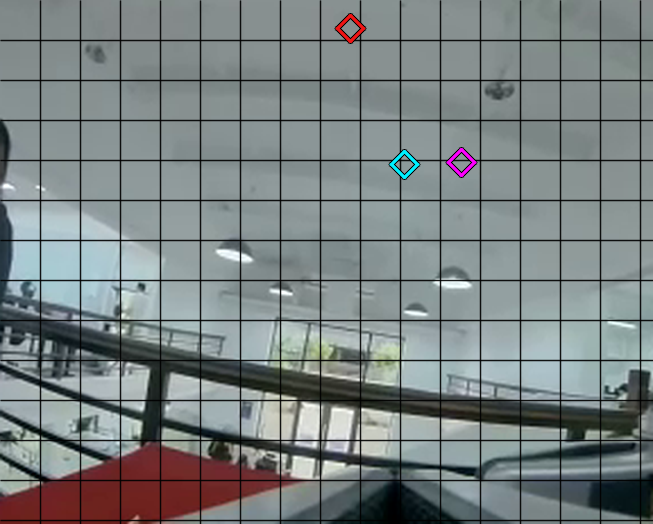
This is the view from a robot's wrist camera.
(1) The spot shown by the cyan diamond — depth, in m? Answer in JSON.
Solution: {"answer_m": 4.34}
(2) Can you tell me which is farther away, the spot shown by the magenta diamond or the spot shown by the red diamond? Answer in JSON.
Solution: {"answer": "spot shown by the magenta diamond"}
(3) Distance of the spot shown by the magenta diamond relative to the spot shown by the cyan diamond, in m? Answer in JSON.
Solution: {"answer_m": 0.74}
